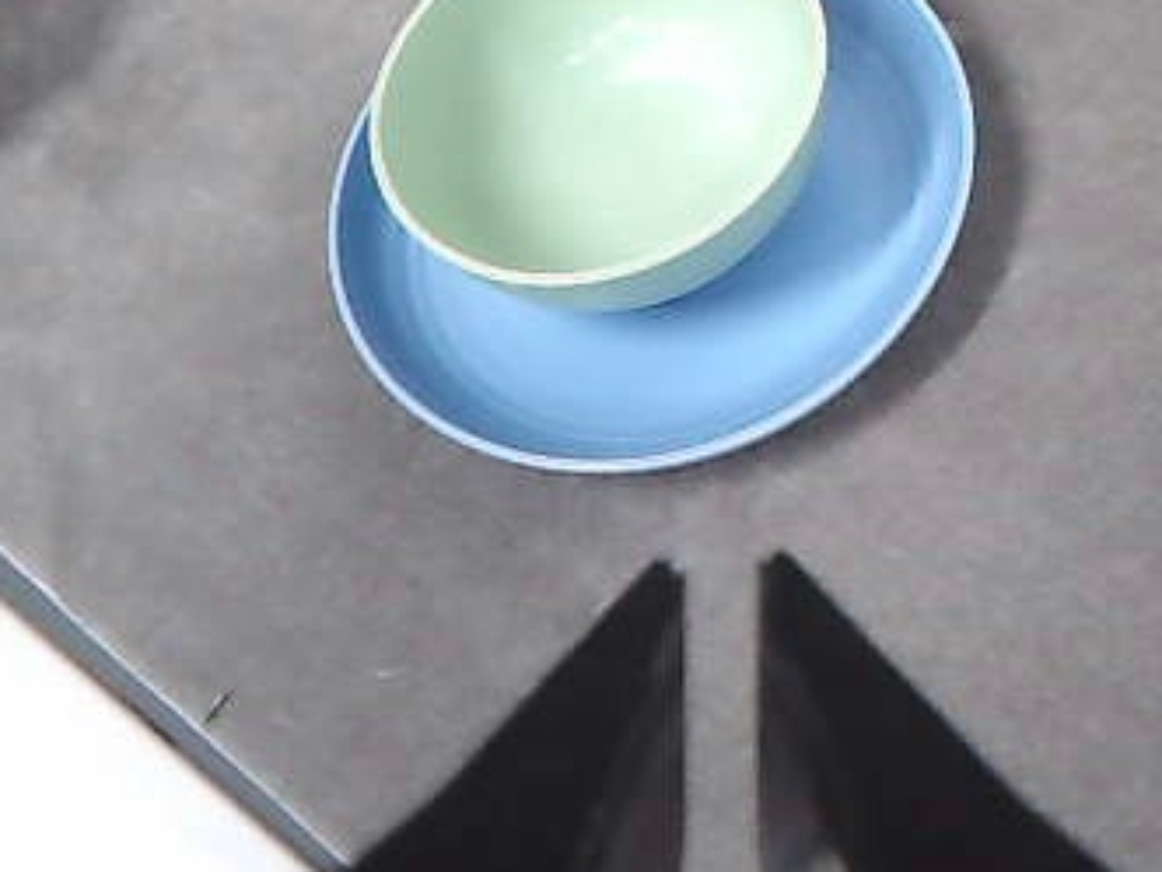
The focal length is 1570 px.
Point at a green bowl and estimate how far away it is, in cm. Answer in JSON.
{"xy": [596, 99], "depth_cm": 49.6}
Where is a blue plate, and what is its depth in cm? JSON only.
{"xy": [551, 386], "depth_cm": 45.5}
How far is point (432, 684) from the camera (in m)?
0.427
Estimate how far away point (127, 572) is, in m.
0.466
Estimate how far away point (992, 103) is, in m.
0.478
